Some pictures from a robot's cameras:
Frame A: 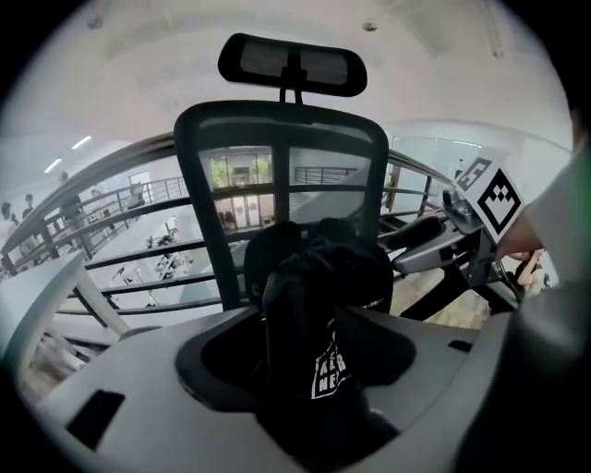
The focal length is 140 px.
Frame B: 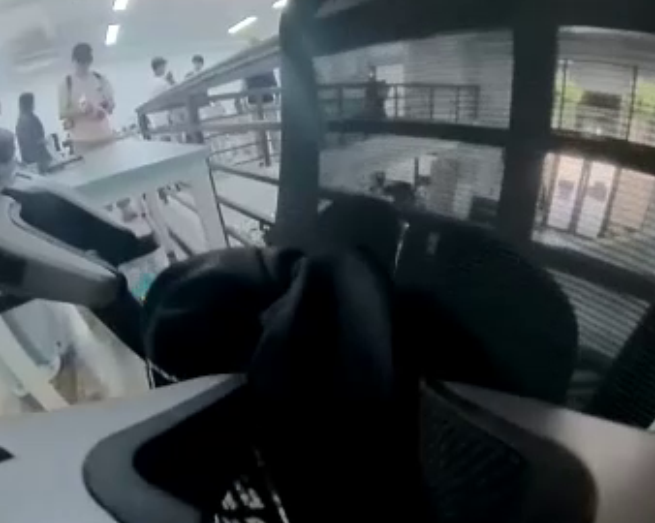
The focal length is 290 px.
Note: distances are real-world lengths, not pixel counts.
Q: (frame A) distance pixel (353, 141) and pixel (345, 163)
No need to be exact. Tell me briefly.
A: ~7 cm
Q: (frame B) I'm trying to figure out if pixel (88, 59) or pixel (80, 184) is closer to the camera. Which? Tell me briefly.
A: Looks like pixel (80, 184).
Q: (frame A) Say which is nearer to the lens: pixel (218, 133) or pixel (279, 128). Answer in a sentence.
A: The closer one is pixel (218, 133).
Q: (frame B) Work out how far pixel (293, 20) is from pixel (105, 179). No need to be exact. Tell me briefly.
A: approx 59 cm
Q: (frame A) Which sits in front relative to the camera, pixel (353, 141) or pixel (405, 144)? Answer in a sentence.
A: It's pixel (353, 141).
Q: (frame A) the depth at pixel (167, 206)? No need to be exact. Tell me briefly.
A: Close to 38 cm.
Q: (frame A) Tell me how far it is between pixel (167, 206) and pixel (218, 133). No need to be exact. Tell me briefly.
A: 34 cm or so.
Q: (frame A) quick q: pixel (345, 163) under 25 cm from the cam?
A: no
